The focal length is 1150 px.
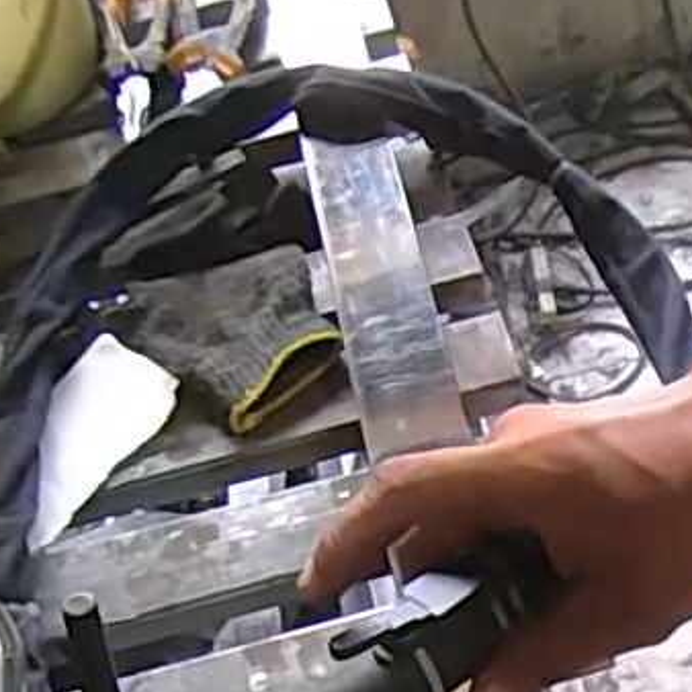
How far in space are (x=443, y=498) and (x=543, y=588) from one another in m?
0.064

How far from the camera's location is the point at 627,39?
192.7 cm

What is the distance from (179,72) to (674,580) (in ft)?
1.628

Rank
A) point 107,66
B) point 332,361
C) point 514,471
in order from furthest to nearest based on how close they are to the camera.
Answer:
point 107,66
point 332,361
point 514,471

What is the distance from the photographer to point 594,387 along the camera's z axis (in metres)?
1.633

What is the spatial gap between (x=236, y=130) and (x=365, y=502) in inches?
14.94

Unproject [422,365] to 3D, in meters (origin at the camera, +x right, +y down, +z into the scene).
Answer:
(0.038, 0.010, 0.558)

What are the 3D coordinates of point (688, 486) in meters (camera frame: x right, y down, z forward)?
(0.111, 0.045, 0.361)

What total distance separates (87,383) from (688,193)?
1.402 meters

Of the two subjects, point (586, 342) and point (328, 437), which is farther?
point (586, 342)

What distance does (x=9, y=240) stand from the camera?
2.339ft

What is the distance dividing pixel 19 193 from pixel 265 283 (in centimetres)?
19.4

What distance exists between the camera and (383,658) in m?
0.374

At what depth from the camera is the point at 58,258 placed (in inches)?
25.45

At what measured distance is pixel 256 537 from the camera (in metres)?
0.548

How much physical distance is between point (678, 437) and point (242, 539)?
24.8 cm

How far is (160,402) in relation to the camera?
59.2 cm

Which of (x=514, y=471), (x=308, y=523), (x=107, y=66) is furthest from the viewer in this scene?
(x=107, y=66)

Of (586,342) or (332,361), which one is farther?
(586,342)

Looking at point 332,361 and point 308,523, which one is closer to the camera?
point 308,523

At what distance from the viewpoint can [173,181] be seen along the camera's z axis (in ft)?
2.304

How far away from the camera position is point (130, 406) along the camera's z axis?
60.1 cm

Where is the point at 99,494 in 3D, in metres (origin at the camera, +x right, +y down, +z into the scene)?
(-0.122, 0.075, 0.584)
